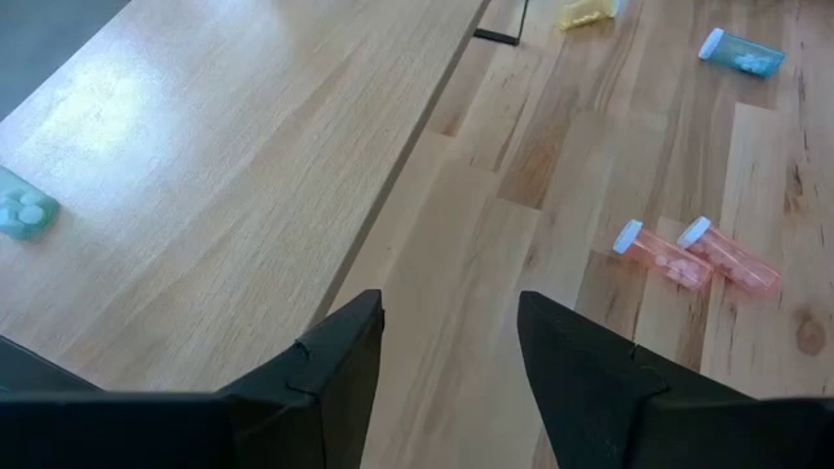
Which direction in the picture, left or right, would the white cap located at <701, 223> travel if it were pushed directly away from the gripper?
Answer:
right
Which side of the pink bottle located at <639, 242> would you tap to send it toward the middle of the picture, left or right?
Answer:
right
